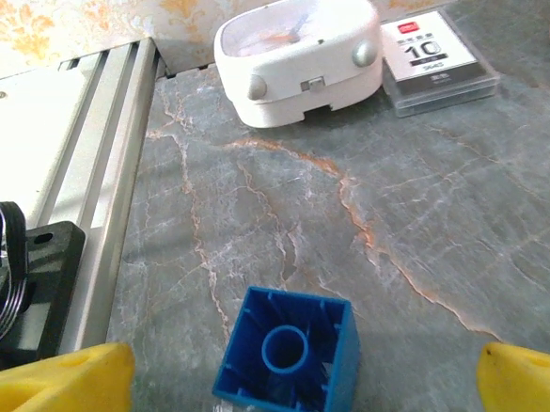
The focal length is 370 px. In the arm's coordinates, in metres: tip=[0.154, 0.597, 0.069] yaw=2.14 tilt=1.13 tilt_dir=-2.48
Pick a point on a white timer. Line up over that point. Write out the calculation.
White timer: at (300, 56)
Spot straight below the gripper: (312, 370)
Gap right in the image ≈ 0.000 m
Gap up in the image ≈ 0.140 m
Image right, in the arm's axes = (cos(yaw), sin(yaw)) = (cos(2.14), sin(2.14)) = (-0.539, 0.842)
Image up, in the arm's axes = (-sin(yaw), cos(yaw)) = (-0.842, -0.539)
Move = gap right × image right + gap up × image up = 0.000 × (-0.539, 0.842) + 0.140 × (-0.842, -0.539) = (-0.118, -0.075) m
New position = tip + move = (0.154, 0.597) + (-0.118, -0.075) = (0.036, 0.522) m
Distance to move = √((-0.118)² + (-0.075)²) = 0.140 m
Lined up to begin with (within 0.02 m)? 0.140 ≥ 0.02, so no
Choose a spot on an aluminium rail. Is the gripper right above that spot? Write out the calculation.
Aluminium rail: at (103, 187)
Spot straight below the gripper: (312, 370)
Gap right in the image ≈ -0.131 m
Gap up in the image ≈ 0.123 m
Image right, in the arm's axes = (cos(yaw), sin(yaw)) = (cos(2.14), sin(2.14)) = (-0.539, 0.842)
Image up, in the arm's axes = (-sin(yaw), cos(yaw)) = (-0.842, -0.539)
Move = gap right × image right + gap up × image up = -0.131 × (-0.539, 0.842) + 0.123 × (-0.842, -0.539) = (-0.033, -0.177) m
New position = tip + move = (0.154, 0.597) + (-0.033, -0.177) = (0.121, 0.420) m
Distance to move = √((-0.033)² + (-0.177)²) = 0.180 m
Lined up (within 0.02 m)? 0.180 ≥ 0.02, so no
